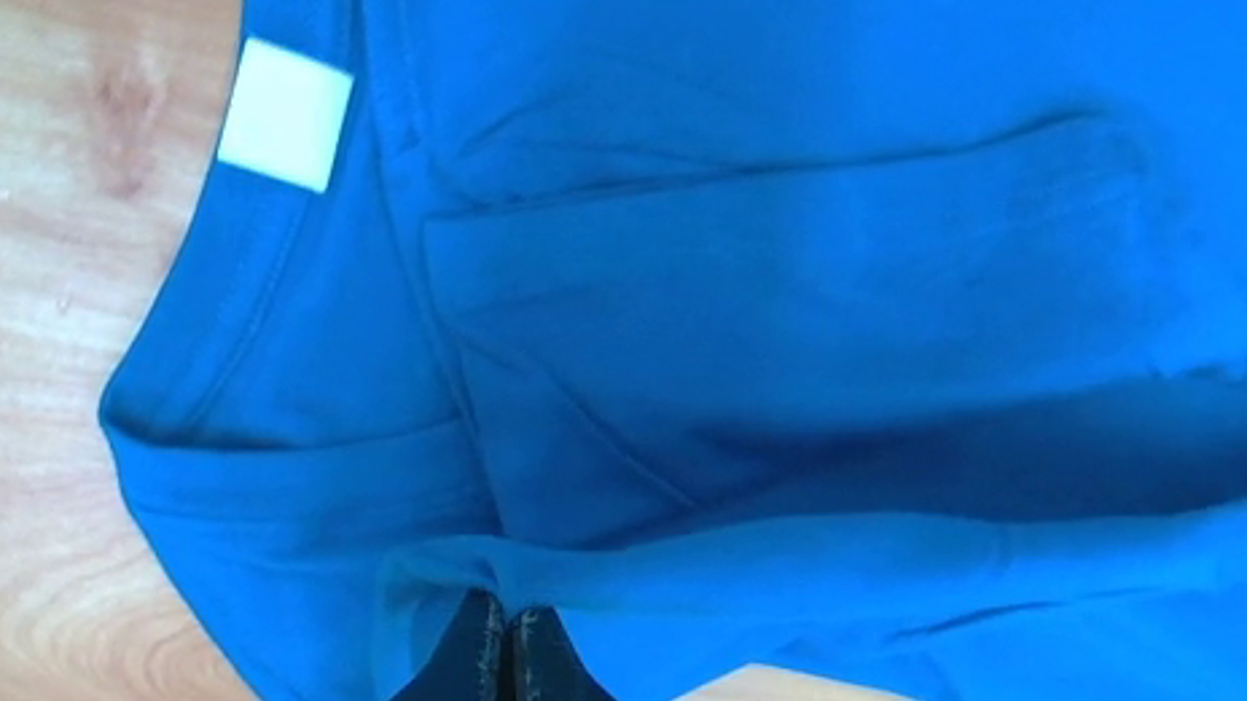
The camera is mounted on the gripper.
For someone facing the lens head-on, which arm, right or left, could reach the blue cloth seen at (823, 267) without crossing their body?
left
After exchanging the two side halves of this picture, would the right half contain the part of the blue cloth seen at (823, 267)?
no
